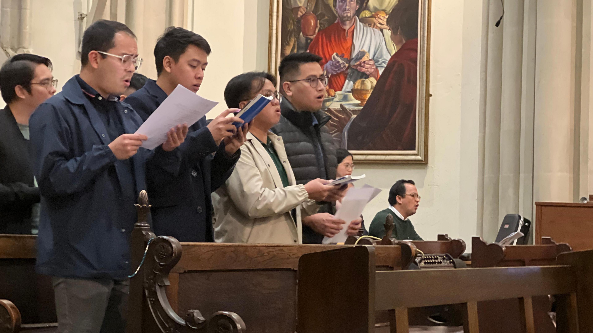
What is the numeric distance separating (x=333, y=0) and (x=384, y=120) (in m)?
1.61

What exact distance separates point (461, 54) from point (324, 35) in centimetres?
168

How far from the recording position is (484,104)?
25.3 ft

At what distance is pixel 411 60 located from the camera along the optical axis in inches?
309

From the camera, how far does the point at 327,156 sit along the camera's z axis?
375 centimetres

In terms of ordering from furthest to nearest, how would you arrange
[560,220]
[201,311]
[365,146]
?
1. [365,146]
2. [560,220]
3. [201,311]

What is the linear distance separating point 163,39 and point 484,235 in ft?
17.9

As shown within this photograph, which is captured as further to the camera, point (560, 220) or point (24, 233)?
point (560, 220)

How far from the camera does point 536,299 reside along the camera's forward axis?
4.07m

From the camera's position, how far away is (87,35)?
251 cm

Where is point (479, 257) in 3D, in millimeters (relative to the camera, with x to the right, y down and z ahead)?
(1150, 571, 4090)

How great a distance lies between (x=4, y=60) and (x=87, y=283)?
15.2 feet

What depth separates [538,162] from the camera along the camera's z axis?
22.6 ft

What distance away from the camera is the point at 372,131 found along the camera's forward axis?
7824 millimetres

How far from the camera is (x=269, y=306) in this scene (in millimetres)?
2561

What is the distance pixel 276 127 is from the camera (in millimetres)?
3652

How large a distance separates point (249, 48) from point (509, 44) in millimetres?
3080

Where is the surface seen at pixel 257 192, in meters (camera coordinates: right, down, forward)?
(-0.18, 0.12, 3.06)

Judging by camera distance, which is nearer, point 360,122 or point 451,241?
point 451,241

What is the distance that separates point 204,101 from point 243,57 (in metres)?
5.72

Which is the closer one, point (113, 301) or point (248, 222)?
point (113, 301)

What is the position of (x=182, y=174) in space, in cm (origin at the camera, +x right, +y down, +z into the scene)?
(-48, 3, 273)

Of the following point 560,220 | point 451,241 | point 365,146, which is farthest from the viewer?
point 365,146
